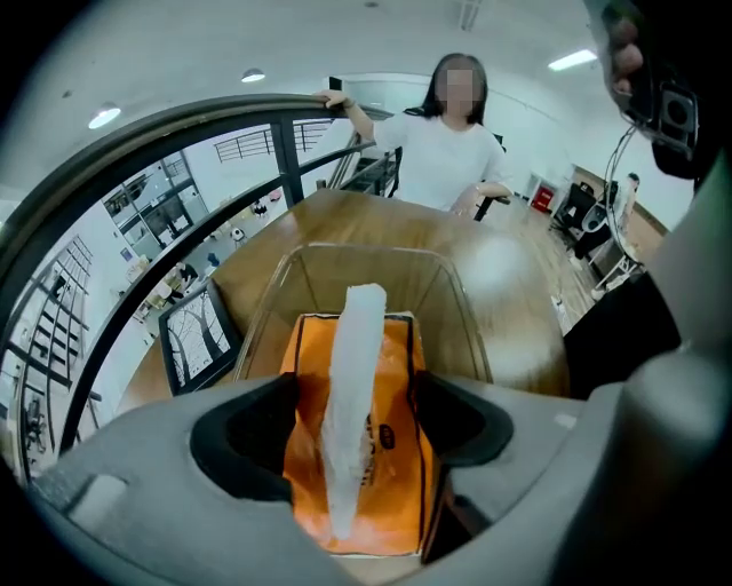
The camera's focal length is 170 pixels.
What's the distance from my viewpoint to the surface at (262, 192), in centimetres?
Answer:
40.0 centimetres
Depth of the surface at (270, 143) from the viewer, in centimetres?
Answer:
435.4 centimetres
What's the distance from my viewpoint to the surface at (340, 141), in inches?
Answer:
126.7 inches
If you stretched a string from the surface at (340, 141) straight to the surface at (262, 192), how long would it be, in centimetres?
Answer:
422.6 centimetres
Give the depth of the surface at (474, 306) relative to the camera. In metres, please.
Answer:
0.228 metres
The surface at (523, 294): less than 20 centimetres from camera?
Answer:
no
